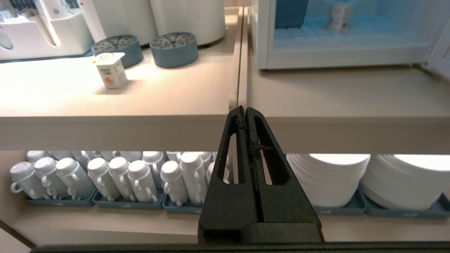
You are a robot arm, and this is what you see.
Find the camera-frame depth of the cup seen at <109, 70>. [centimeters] I'd say 47.6 cm.
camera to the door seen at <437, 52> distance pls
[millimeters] Close to 432 mm.
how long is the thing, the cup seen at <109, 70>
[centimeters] 7.9 cm, roughly.
